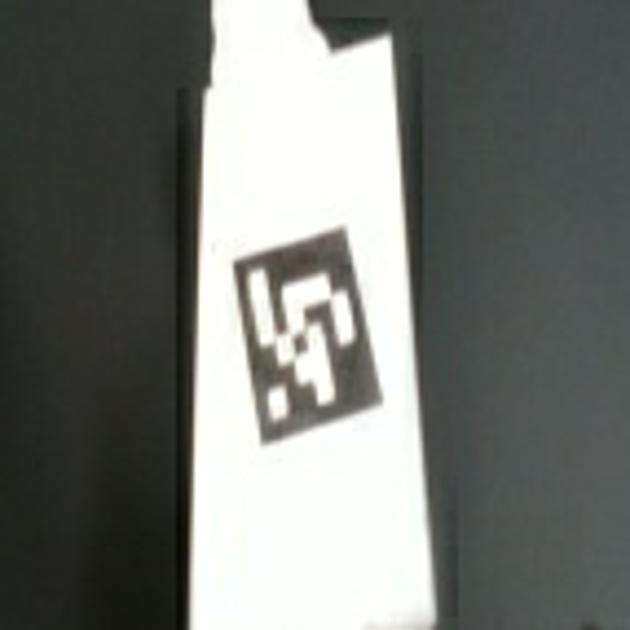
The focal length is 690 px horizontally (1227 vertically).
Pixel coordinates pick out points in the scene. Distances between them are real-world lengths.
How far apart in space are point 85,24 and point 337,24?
6.4cm

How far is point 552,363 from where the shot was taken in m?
0.16

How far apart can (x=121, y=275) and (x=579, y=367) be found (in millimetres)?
100

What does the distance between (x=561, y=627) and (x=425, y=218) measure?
5.7cm

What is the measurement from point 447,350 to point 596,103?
0.195 ft

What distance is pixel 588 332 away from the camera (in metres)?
0.16

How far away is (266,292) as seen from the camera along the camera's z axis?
112 mm

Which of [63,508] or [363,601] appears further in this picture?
[63,508]

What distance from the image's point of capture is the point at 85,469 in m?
0.14

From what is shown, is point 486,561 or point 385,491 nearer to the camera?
point 385,491

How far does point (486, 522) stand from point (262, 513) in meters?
0.06

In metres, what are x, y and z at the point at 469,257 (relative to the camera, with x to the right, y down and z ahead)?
(0.035, -0.007, 0.162)

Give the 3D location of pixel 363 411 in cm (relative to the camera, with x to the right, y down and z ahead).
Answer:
(0.7, 0.8, 10.7)

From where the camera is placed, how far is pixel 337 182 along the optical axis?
12.0cm

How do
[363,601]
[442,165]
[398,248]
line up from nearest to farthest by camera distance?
[363,601] → [398,248] → [442,165]

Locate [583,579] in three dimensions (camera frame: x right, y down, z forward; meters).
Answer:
(0.052, 0.029, 0.142)

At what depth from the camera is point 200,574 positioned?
3.76 inches

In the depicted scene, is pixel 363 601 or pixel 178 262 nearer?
pixel 363 601

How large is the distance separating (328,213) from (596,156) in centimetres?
8.8

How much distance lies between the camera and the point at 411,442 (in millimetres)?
106

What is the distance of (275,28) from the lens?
139 millimetres

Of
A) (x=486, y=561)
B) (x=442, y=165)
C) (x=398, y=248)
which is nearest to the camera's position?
(x=398, y=248)

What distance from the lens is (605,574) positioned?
0.14m
